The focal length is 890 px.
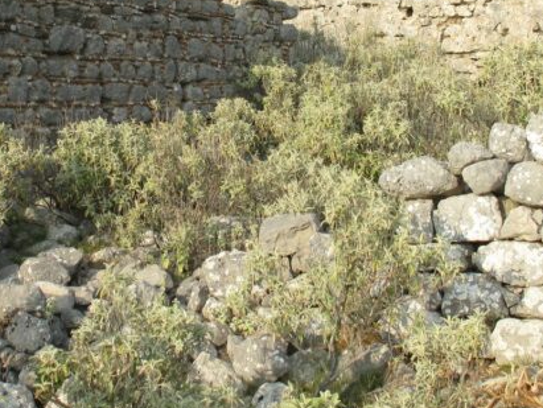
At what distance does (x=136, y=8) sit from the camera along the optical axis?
9.07 metres

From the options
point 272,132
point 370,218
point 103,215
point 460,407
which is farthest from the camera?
point 272,132

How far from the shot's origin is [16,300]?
4736 millimetres

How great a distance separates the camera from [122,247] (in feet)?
19.3

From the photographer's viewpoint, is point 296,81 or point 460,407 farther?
point 296,81

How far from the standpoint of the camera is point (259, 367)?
14.4 feet

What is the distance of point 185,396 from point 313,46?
952 cm

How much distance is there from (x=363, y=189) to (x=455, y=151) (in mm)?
630

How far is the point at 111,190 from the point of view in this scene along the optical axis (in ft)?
22.1

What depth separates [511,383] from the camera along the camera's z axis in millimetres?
4426

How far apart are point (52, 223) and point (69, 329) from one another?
182 cm

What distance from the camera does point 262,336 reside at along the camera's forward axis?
456 centimetres

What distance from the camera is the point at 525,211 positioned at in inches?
207

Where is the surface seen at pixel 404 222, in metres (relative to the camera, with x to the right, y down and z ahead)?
(0.74, 0.09, 5.18)

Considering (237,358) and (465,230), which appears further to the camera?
(465,230)

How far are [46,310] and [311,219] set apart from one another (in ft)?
5.21

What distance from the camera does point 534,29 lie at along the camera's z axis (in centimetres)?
1309

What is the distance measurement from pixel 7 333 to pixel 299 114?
4364mm

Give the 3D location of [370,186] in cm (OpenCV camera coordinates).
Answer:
(59, -11, 551)

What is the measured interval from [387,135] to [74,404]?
379 centimetres

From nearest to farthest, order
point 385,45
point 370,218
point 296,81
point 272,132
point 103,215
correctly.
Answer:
point 370,218, point 103,215, point 272,132, point 296,81, point 385,45

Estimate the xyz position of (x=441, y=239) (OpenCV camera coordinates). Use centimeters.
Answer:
(91, 18, 500)
